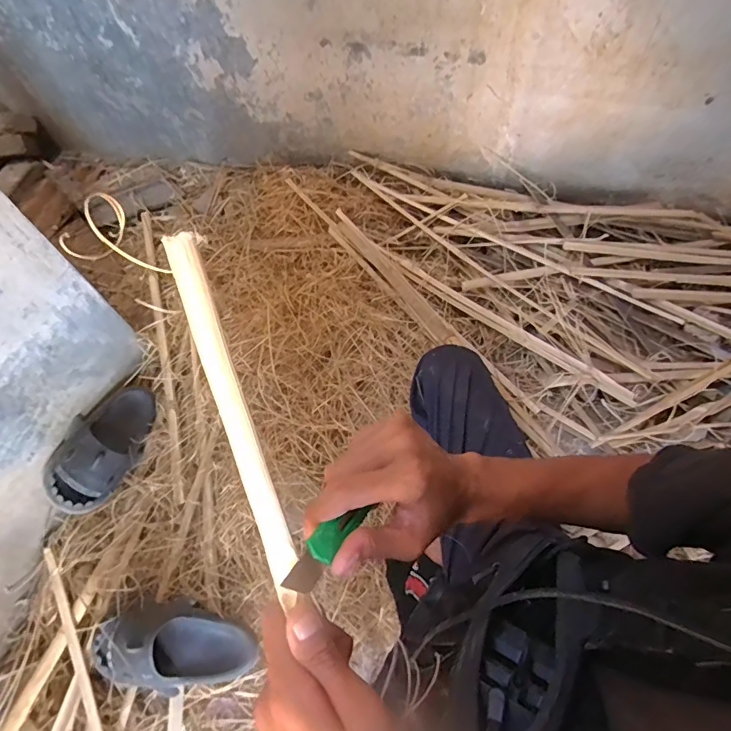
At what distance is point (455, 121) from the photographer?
3.766 ft

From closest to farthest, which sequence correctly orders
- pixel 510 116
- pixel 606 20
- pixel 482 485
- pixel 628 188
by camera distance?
pixel 482 485 → pixel 606 20 → pixel 510 116 → pixel 628 188

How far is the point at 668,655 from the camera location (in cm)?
26.4

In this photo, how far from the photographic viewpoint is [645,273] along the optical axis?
3.639 feet

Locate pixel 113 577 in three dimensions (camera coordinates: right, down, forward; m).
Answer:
(-0.480, 0.404, 0.885)

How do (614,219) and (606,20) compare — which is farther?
(614,219)

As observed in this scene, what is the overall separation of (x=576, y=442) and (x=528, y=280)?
39.1 centimetres

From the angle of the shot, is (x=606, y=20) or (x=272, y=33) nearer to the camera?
(x=606, y=20)

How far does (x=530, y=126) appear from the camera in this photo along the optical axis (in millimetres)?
1104

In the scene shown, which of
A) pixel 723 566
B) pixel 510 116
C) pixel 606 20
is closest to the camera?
pixel 723 566

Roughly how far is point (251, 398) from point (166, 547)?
1.091 ft

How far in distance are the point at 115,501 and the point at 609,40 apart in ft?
4.428

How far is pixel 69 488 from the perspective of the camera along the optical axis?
88.9 centimetres

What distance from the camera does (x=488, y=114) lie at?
1.093 metres

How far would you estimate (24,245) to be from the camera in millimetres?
769

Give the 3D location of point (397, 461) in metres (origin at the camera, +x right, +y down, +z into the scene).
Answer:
(0.021, 0.063, 0.303)

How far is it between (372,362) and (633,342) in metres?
0.595

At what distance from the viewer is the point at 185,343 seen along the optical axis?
1.108 metres

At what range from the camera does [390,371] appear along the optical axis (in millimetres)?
1045

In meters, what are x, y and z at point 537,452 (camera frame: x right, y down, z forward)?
(0.352, 0.178, 0.952)

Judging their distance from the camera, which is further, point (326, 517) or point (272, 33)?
point (272, 33)

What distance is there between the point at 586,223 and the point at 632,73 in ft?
1.034

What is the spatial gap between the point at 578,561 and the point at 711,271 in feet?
3.585
